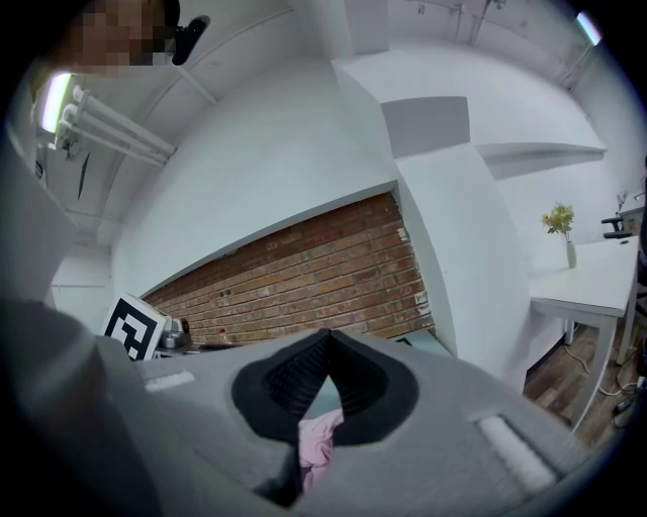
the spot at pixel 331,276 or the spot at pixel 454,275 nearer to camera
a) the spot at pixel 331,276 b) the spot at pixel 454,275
b
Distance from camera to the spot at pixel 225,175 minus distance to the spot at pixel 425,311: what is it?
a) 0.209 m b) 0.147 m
b
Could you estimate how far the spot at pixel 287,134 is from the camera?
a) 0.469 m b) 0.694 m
b
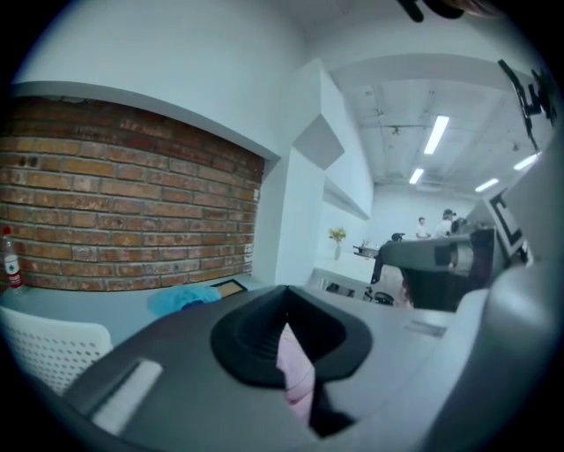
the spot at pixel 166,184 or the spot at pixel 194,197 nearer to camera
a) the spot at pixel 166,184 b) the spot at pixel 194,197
a
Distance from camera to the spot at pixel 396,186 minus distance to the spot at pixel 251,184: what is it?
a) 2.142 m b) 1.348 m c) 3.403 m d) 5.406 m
c
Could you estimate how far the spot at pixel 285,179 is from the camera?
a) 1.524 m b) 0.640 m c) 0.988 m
b
